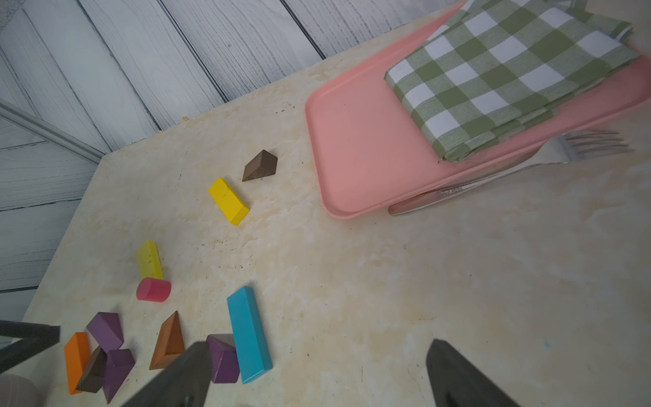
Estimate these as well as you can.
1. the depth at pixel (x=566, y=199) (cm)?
18.8 cm from the camera.
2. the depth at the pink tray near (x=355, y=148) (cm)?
29.3 cm from the camera.
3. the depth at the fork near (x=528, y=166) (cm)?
20.1 cm from the camera.
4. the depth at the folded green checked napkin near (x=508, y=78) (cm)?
22.5 cm from the camera.
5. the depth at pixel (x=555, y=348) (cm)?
16.0 cm from the camera.
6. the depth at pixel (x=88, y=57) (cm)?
46.1 cm from the camera.
